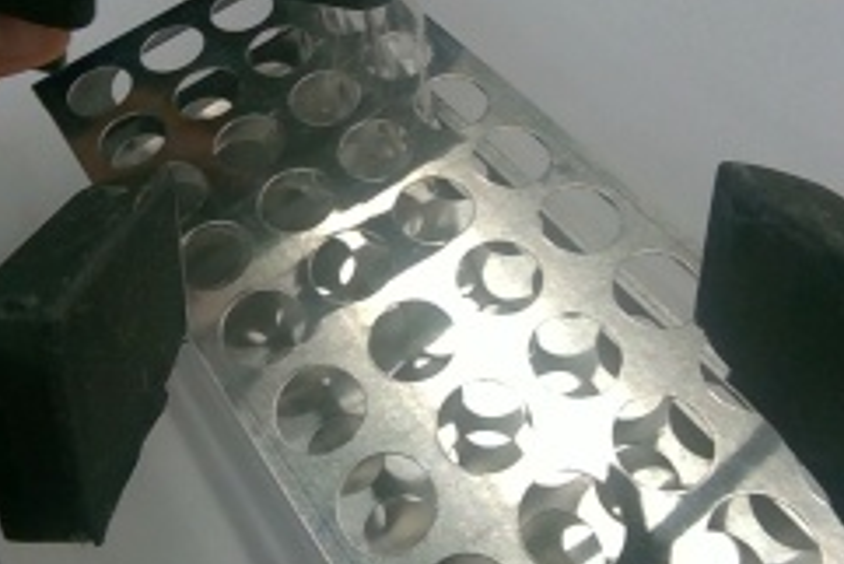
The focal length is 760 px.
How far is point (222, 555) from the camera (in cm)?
20.9
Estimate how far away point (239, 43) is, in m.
0.214
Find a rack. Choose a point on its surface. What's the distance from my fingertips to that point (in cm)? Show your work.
Where the fingertips would meet: pixel (448, 264), depth ≈ 11.2 cm
Rack: pixel (418, 327), depth ≈ 16.0 cm
Ahead = object depth − fingertip depth = 16.0 − 11.2 = 4.8 cm
Right of the fingertips ≈ -0.2 cm
Down from the fingertips ≈ 1.6 cm
Total distance = √(ahead² + right² + down²) = √(4.8² + (-0.2)² + 1.6²) = 5.1 cm
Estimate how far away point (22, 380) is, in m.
0.068
